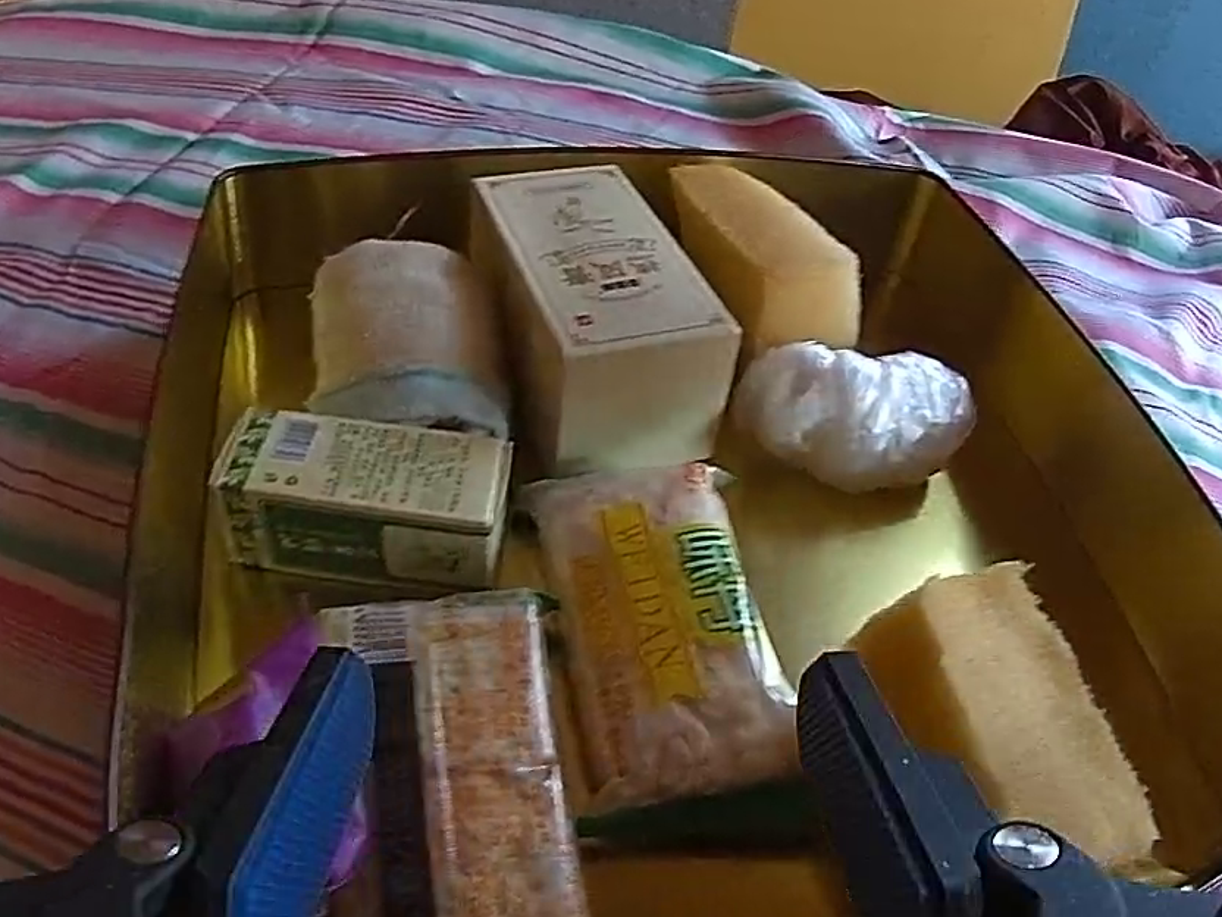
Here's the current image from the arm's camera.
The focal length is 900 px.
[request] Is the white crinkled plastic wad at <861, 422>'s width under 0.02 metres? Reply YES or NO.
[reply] NO
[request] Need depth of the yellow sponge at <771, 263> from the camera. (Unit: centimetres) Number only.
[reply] 27
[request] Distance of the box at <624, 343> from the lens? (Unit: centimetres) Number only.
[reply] 23
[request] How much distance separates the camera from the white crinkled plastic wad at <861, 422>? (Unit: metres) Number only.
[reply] 0.25
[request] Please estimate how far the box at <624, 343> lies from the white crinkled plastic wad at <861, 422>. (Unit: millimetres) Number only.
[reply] 77
